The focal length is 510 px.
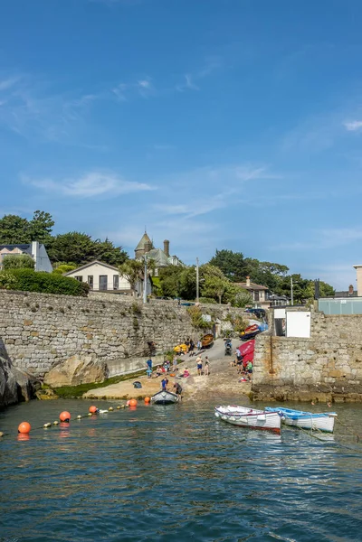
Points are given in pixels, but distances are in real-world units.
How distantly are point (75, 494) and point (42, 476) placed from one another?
217 centimetres

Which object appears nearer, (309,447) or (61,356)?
(309,447)

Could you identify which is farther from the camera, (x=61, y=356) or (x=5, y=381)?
(x=61, y=356)

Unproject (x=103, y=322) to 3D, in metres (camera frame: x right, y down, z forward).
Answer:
(-6.02, 4.05, 39.75)

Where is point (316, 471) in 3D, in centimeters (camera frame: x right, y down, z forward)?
(431, 639, 1630)

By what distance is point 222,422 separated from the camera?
955 inches

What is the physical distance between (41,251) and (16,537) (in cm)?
6012

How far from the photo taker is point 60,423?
2450cm

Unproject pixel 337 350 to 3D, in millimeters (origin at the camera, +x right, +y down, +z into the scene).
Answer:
(9755, 4948, 31953)

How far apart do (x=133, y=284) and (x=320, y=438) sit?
39.1 metres

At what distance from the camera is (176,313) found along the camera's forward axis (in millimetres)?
47781

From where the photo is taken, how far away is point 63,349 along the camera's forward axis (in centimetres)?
3678

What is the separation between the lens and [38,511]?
1257 centimetres

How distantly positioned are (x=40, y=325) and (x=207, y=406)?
1371 cm

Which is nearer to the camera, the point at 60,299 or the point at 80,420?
the point at 80,420

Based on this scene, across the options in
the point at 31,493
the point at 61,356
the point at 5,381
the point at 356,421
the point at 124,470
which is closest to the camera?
the point at 31,493

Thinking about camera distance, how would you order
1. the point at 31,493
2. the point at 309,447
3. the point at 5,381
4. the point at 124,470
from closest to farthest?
the point at 31,493 → the point at 124,470 → the point at 309,447 → the point at 5,381

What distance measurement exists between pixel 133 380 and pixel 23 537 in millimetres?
24904

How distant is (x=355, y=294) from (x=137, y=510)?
3966 centimetres

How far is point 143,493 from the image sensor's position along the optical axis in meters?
14.0

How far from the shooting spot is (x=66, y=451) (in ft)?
61.9

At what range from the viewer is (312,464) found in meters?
17.1

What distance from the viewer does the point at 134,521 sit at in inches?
472
